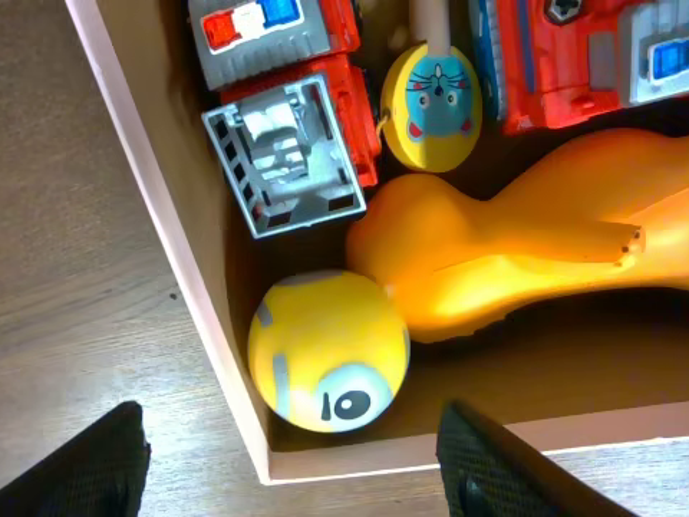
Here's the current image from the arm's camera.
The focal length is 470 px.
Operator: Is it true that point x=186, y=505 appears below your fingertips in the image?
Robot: yes
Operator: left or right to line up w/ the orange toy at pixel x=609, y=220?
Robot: right
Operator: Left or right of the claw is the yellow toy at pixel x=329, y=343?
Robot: right
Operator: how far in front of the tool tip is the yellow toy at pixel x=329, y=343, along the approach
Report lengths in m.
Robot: 0.061 m
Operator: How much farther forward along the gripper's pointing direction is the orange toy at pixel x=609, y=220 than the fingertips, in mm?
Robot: 72 mm
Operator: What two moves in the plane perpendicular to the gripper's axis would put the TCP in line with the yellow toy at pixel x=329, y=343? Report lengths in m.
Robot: right 0.012 m, down 0.025 m
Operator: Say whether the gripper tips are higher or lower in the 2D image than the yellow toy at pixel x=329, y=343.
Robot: lower
